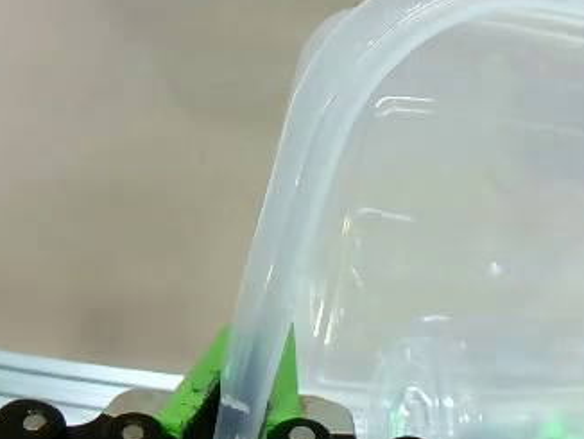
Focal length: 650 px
Need depth of the point at 115,103 from the camera.
(1) 69 cm
(2) 33 cm
2

Is the point at 99,325 in excess of 16 cm from the lens?
(1) Yes
(2) No
1

How much distance lies between the point at 17,366 and the point at 115,103, point to point?
(1) 16 cm
(2) 31 cm
(3) 43 cm
(4) 22 cm
2

How far is the point at 231,124 from where the picture was taken?
(1) 20 cm
(2) 35 cm
2

